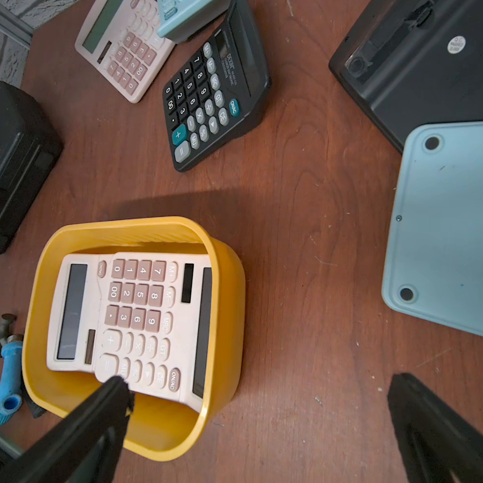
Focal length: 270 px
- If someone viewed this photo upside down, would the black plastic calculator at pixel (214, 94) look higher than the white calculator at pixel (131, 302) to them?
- no
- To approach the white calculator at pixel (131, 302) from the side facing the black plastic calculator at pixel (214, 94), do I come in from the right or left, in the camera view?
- right
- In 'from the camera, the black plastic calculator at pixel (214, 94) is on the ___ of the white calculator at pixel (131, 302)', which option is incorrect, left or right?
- left
